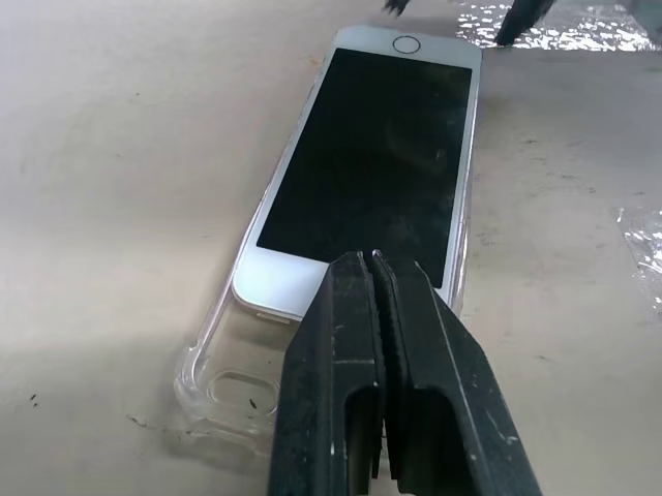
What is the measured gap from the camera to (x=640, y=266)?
0.119 meters

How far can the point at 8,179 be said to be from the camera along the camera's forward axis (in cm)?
13.7

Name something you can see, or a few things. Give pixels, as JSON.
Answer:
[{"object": "clear plastic phone case", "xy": [223, 389]}]

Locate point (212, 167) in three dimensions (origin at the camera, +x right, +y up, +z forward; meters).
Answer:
(-0.040, 0.028, 0.138)

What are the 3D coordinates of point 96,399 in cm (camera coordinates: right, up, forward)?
(-5.8, -3.7, 9.9)

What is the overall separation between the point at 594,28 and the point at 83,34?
0.756 feet

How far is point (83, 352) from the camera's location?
0.105m

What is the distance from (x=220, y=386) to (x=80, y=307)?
0.048m

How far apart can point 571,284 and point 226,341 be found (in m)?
0.097

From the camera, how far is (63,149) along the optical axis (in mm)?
145

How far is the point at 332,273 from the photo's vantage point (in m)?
0.079

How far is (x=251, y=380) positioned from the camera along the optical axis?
0.325 ft

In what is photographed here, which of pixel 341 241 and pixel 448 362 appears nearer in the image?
pixel 448 362

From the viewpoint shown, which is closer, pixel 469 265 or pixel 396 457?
pixel 396 457

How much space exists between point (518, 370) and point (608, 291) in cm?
3.8

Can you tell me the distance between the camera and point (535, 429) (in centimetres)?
9.6

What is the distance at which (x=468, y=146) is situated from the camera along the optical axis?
132 mm

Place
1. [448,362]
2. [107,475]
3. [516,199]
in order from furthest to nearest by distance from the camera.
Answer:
[516,199], [107,475], [448,362]
